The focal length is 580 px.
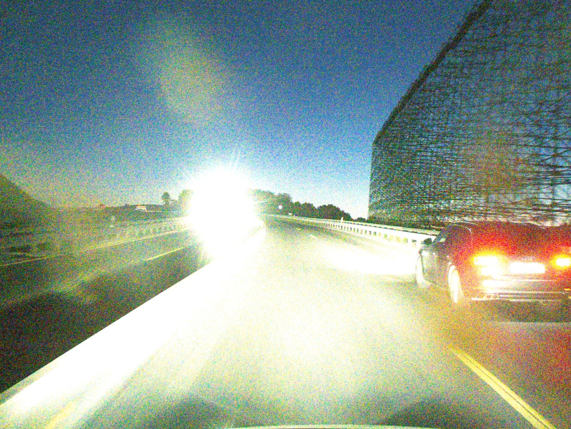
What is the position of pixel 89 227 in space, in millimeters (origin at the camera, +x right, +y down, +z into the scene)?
(-8410, 519, 25160)

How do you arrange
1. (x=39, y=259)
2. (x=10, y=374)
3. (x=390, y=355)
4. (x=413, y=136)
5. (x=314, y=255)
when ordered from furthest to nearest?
(x=413, y=136), (x=314, y=255), (x=39, y=259), (x=390, y=355), (x=10, y=374)

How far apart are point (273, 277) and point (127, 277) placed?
3391mm

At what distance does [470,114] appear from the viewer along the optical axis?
46.7 metres

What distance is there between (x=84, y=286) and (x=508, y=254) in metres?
8.34

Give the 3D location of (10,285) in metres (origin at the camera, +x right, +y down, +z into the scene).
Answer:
(-5.62, 1.39, 12.06)

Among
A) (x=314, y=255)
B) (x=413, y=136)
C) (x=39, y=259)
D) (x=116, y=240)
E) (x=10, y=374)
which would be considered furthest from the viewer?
(x=413, y=136)

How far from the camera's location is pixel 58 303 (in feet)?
31.7

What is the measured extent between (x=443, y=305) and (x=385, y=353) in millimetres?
3935

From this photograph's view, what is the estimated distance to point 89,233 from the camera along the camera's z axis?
80.7 feet

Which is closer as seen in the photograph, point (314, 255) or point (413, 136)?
point (314, 255)

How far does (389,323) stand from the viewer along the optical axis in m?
8.22

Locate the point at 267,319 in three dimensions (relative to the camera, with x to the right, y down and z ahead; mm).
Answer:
(-256, 1454, 8431)

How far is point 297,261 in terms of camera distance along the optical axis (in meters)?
18.1

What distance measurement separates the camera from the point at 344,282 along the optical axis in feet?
42.7

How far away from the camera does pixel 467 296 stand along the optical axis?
30.4 feet

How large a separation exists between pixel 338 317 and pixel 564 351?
3170 mm

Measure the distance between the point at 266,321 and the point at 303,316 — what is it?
617 mm

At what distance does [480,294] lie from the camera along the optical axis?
28.2ft

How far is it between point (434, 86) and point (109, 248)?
38.4 m

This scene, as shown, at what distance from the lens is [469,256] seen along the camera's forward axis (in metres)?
8.91

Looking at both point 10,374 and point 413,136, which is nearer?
point 10,374
